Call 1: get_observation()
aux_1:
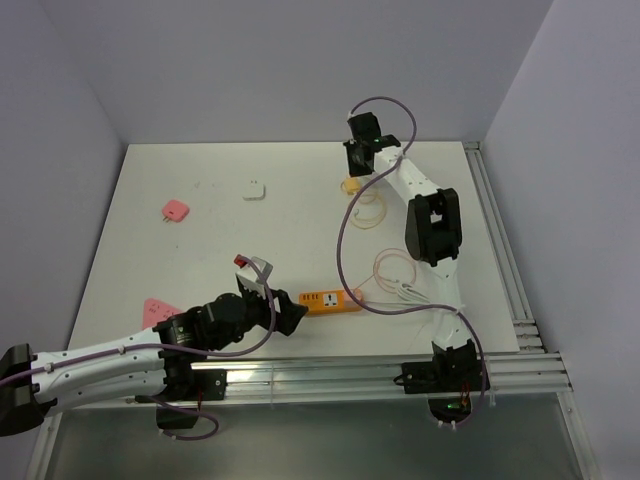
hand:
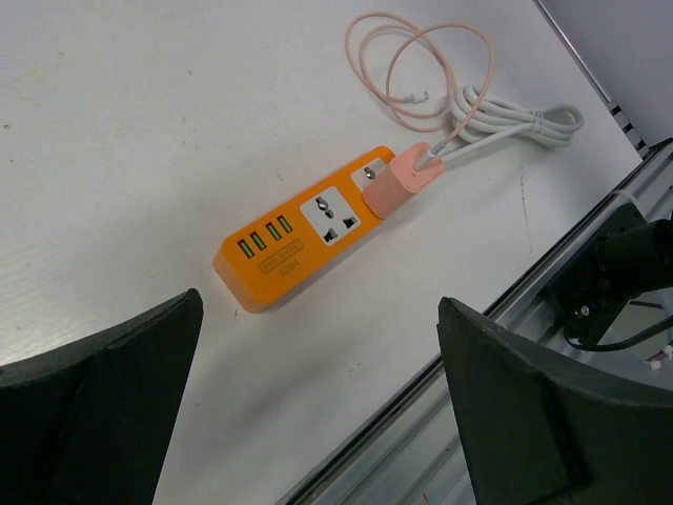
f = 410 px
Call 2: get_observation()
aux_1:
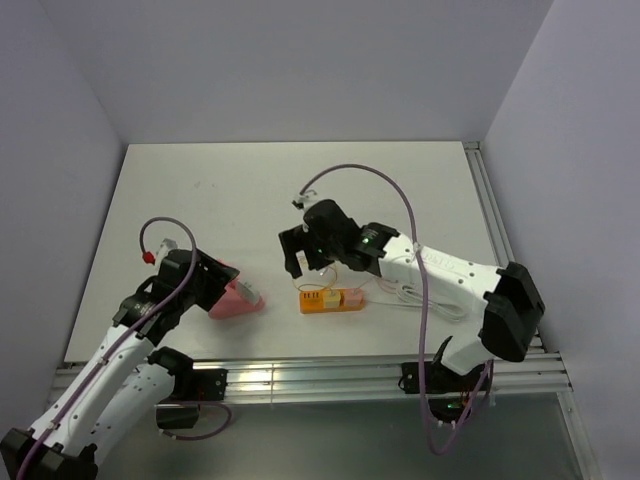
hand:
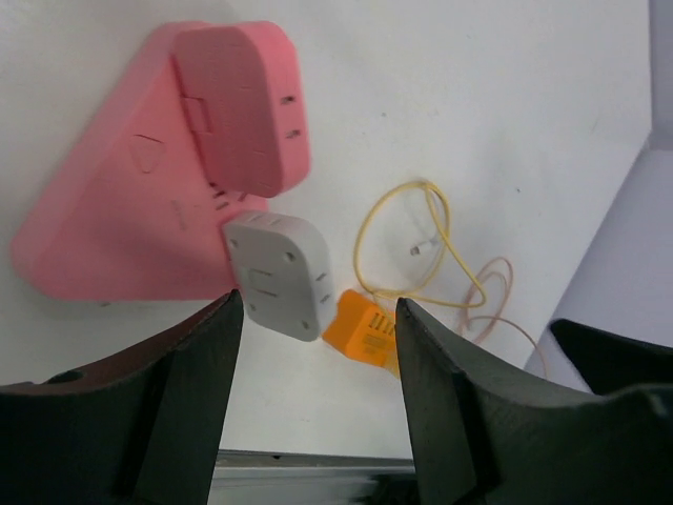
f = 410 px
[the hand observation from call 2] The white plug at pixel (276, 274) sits 2 in from the gripper's fingertips.
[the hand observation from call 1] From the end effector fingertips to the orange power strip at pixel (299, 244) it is 5 in.
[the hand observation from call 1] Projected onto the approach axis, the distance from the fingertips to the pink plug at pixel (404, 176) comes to 5 in.
